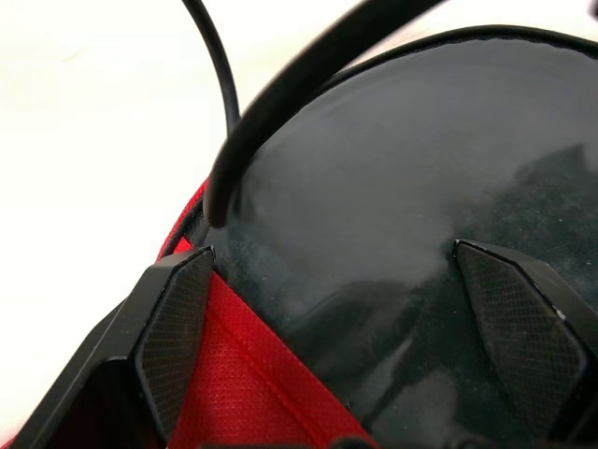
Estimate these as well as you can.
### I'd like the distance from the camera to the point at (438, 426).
8.2 cm

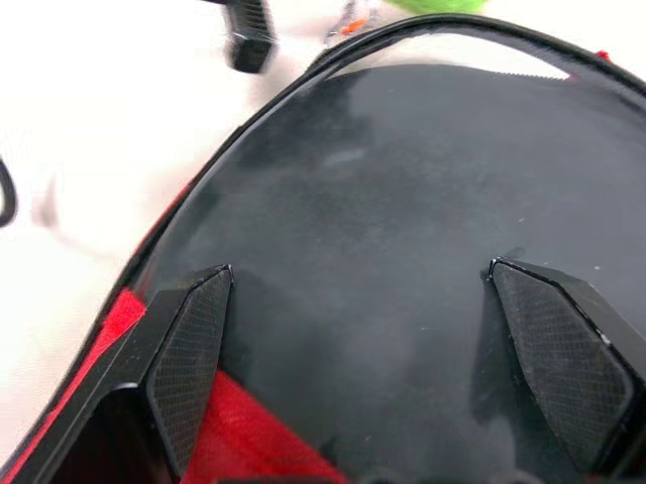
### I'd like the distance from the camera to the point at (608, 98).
13.0 cm

